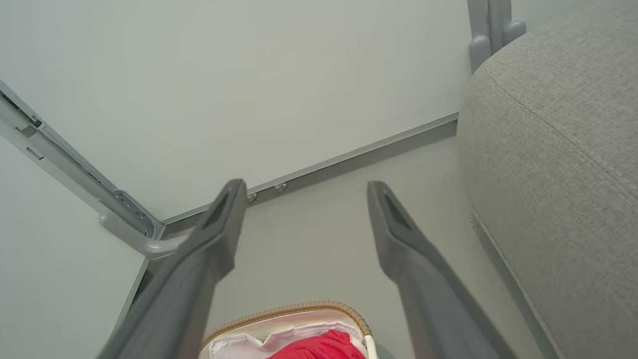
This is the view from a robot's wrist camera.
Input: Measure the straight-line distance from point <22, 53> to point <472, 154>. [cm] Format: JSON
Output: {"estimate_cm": 85.1}
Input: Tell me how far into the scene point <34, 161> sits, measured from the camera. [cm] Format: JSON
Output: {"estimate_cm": 58.5}
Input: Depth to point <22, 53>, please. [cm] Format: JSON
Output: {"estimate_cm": 54.7}
